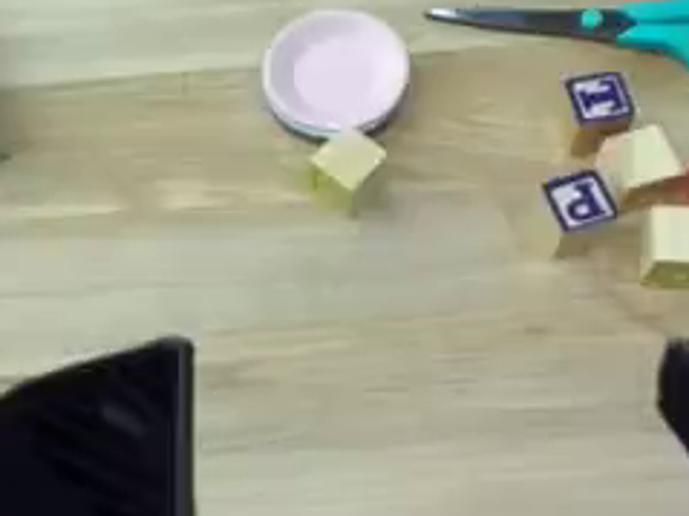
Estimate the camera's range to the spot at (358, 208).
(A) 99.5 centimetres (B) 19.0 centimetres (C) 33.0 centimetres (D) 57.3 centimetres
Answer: D
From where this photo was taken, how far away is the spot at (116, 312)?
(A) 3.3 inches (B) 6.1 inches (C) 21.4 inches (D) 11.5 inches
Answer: C
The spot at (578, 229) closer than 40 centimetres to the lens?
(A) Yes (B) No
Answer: B
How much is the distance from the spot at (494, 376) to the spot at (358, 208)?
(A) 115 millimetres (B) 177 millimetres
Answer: A
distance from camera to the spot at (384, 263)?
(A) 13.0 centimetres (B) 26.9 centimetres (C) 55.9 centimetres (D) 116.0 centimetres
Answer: C
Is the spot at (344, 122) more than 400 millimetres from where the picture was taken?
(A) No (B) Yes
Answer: B
